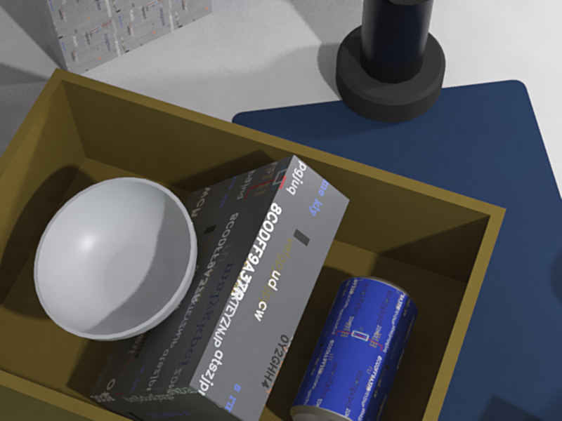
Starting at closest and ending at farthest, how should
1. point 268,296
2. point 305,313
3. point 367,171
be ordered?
point 268,296
point 367,171
point 305,313

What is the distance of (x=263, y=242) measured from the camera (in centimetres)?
75.4

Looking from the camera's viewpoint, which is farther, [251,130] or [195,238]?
[251,130]

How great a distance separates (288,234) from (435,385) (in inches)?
5.89

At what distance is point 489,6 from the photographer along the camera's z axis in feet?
3.456

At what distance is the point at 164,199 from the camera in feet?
2.642

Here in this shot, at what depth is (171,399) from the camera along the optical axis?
2.415ft

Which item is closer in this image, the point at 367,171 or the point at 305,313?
the point at 367,171

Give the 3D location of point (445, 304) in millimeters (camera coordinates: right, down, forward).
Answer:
(138, 79, 886)

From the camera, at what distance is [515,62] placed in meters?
1.018

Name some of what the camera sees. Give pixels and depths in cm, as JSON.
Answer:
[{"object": "box", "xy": [230, 300], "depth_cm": 72.8}]

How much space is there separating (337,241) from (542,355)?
19.6 cm

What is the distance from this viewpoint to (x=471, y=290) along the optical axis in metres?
0.763

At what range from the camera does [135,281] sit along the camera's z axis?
81.5 centimetres

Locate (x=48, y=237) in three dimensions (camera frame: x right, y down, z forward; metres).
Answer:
(-0.177, 0.021, 0.809)

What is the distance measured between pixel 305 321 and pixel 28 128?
0.274 meters

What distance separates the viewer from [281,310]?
75.2cm

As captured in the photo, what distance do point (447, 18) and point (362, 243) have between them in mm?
276
